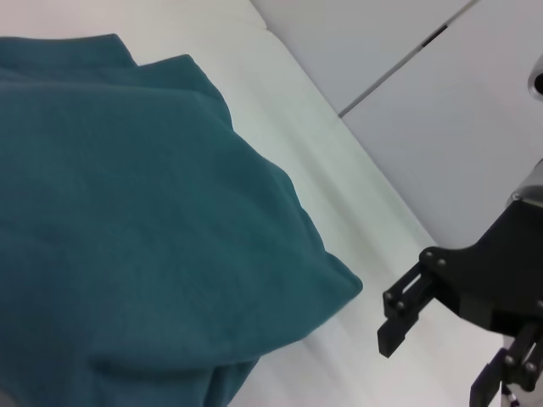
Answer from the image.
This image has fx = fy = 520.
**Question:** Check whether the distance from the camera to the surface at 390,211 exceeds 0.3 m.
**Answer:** yes

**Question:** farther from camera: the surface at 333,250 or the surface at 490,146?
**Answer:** the surface at 490,146

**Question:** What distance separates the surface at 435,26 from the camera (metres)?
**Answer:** 0.738 m

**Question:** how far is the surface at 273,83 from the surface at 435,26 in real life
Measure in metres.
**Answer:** 0.256 m

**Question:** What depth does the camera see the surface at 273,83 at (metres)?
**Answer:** 0.676 m

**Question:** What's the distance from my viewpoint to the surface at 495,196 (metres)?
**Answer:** 0.746 m

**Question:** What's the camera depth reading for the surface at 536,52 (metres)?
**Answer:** 0.689 m

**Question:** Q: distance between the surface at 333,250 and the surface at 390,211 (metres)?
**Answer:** 0.250 m

